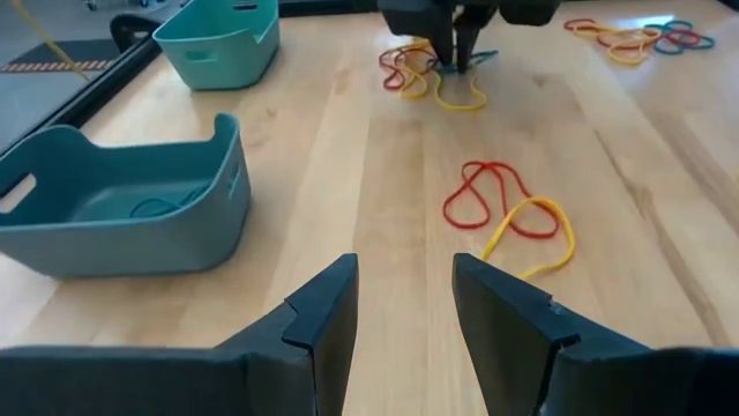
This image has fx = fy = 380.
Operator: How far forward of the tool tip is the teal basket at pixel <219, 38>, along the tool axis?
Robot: 11.7 in
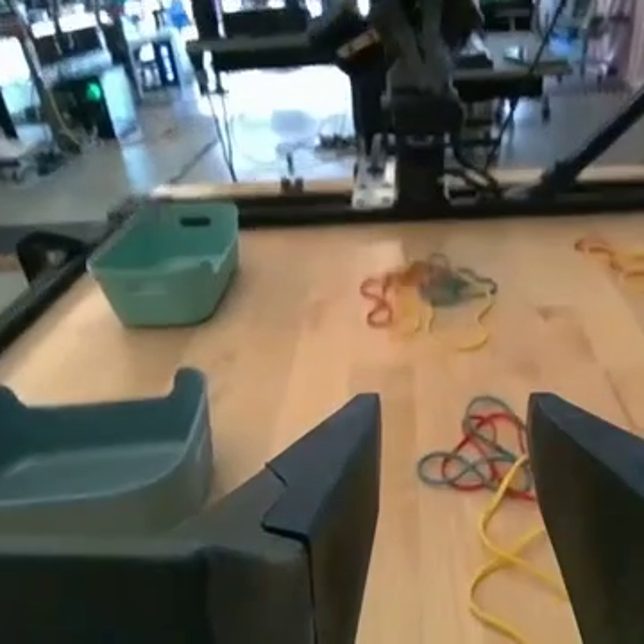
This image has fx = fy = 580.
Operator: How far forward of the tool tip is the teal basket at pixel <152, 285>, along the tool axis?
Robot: 14.3 in
